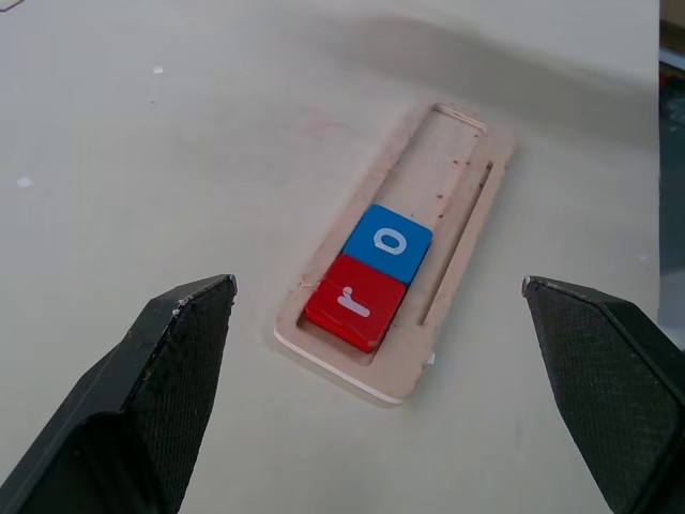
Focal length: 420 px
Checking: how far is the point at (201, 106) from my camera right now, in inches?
8.3 in, roughly.

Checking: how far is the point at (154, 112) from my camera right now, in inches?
8.0 in, roughly.

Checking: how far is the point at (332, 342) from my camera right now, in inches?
6.2 in, roughly.

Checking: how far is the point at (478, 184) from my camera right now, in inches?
8.3 in, roughly.

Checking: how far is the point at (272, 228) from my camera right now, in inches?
7.1 in, roughly.

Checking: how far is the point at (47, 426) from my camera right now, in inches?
2.2 in, roughly.

